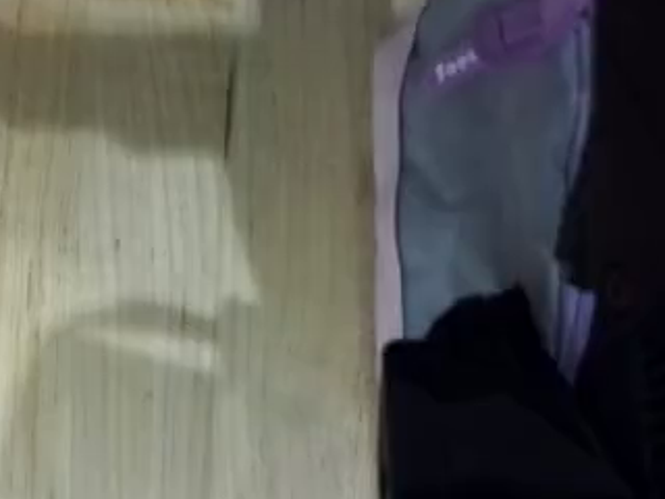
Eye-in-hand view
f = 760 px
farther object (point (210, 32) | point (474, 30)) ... point (210, 32)
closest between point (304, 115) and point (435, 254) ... point (435, 254)
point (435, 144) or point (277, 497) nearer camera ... point (435, 144)
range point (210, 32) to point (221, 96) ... 0.8 inches
